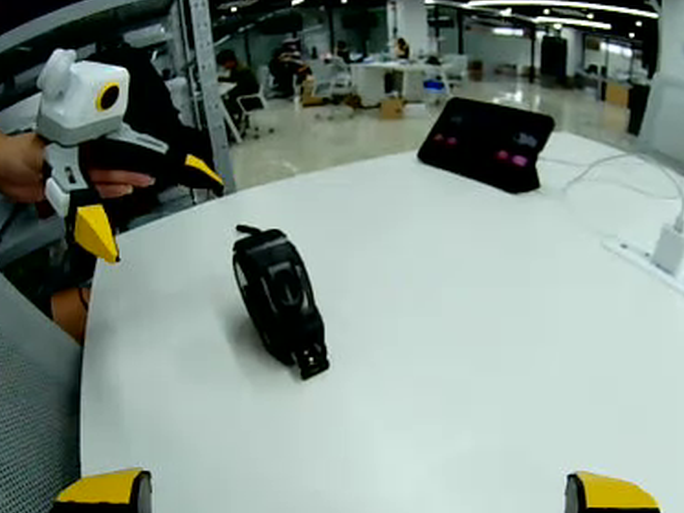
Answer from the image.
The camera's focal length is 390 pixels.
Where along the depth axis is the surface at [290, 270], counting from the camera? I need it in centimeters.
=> ~27.9cm
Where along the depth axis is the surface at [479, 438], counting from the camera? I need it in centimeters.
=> ~20.4cm
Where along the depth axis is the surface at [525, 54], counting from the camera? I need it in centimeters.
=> ~478.2cm
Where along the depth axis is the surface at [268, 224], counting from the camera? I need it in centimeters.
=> ~51.8cm
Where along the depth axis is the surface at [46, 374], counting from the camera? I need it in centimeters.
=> ~27.3cm
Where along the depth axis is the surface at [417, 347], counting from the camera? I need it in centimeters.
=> ~28.6cm
